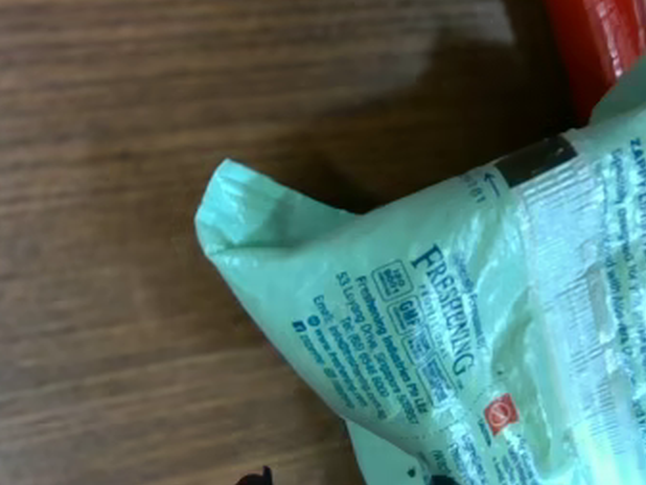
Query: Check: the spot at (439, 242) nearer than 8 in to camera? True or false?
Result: True
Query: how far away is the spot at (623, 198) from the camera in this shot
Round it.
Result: 4 in
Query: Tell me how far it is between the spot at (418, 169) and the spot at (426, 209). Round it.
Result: 1 in
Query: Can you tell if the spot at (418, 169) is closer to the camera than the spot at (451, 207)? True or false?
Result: False
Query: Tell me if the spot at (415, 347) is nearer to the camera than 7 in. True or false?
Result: True
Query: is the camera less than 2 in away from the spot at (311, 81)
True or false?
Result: False
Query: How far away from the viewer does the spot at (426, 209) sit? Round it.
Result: 3 in
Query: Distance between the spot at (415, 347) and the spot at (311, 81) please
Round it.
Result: 2 in
